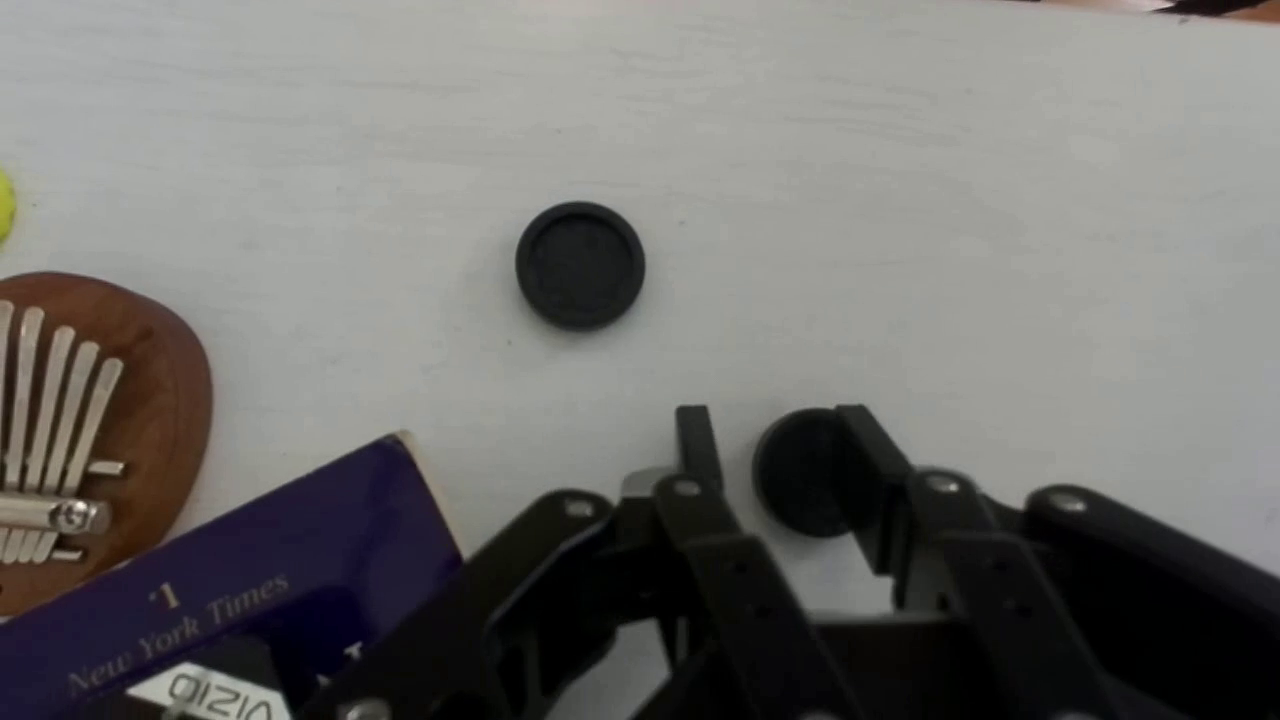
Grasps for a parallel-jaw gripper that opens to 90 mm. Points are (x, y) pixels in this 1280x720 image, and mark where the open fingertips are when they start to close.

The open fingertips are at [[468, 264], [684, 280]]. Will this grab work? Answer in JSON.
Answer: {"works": true}

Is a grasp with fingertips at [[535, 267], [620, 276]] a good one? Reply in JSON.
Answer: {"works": false, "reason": "too_narrow"}

